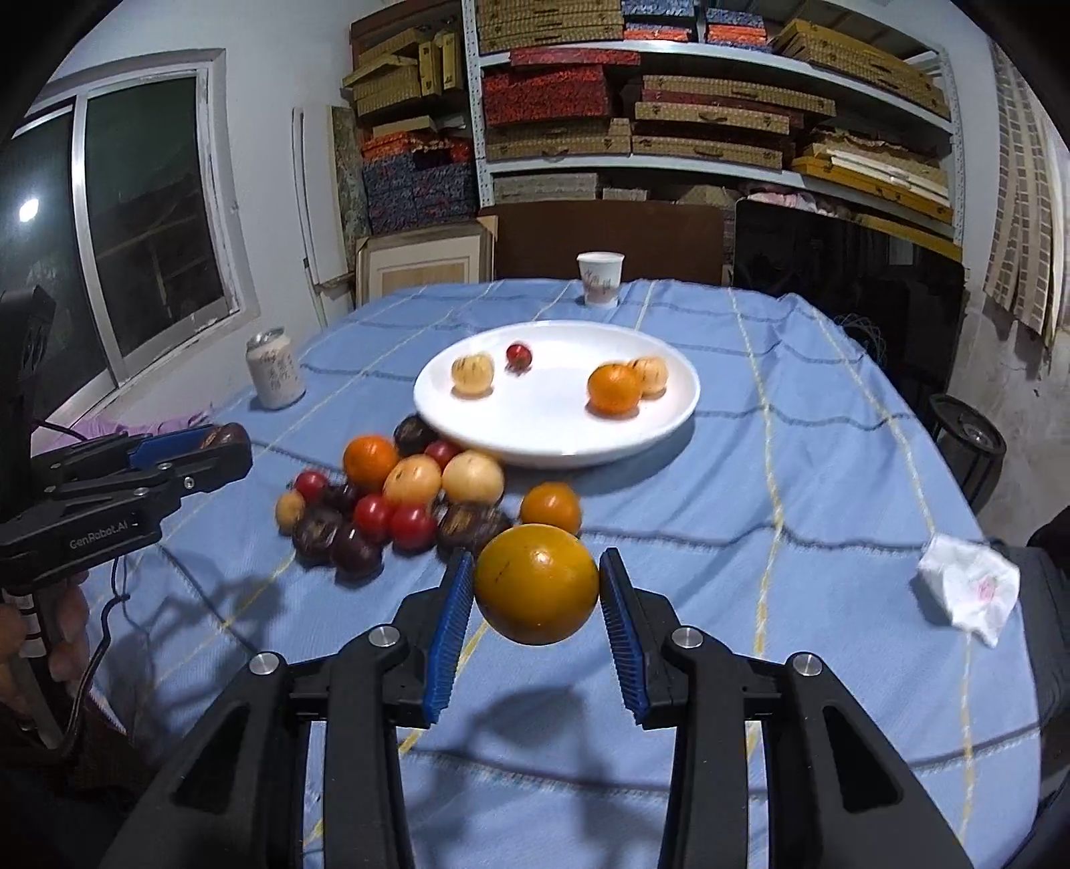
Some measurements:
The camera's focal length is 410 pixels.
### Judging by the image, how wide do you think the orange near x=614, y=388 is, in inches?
roughly 1.8 inches

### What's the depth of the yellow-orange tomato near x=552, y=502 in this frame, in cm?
roughly 23.8 centimetres

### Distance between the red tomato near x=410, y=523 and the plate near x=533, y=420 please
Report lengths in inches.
roughly 6.0 inches

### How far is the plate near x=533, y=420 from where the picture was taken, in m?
roughly 0.353 metres

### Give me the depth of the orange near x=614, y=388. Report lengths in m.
roughly 0.333 metres

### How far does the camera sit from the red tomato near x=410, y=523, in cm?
roughly 24.3 centimetres

